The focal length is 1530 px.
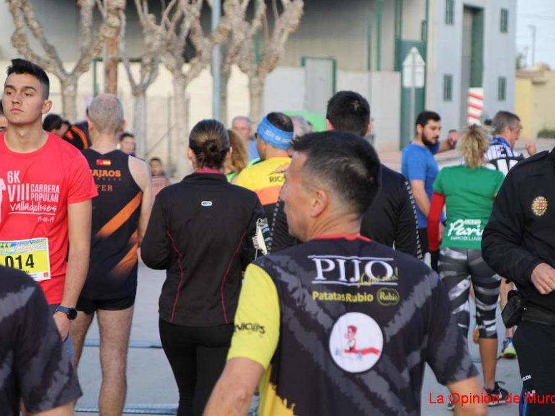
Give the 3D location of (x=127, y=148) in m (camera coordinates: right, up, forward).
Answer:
(-2.09, 0.83, 21.39)

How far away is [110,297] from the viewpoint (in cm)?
941

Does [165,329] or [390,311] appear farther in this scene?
[165,329]

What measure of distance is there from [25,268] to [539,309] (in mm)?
2548

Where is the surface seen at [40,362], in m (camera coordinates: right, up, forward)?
(-0.66, -0.43, 4.28)

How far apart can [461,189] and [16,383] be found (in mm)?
7674

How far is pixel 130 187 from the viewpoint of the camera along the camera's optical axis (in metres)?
9.59

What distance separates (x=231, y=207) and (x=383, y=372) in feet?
14.0

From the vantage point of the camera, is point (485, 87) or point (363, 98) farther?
point (485, 87)

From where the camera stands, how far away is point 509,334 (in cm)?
1394

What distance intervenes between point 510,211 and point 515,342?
26.2 inches

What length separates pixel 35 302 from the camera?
13.9 ft

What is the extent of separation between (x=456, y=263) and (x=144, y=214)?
290cm

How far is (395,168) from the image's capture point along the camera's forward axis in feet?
156

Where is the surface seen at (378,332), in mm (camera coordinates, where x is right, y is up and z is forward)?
(295, -366, 4500)

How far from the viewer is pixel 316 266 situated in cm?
452

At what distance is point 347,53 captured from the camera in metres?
63.6

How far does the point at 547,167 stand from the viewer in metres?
7.69

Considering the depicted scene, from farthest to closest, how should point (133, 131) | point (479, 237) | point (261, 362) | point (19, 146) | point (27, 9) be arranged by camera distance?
point (133, 131), point (27, 9), point (479, 237), point (19, 146), point (261, 362)

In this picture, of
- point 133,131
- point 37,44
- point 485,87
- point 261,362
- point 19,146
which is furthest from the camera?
point 485,87

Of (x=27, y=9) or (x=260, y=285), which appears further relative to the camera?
(x=27, y=9)

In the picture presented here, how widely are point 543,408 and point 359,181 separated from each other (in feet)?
10.1

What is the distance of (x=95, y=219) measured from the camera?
9.52 metres
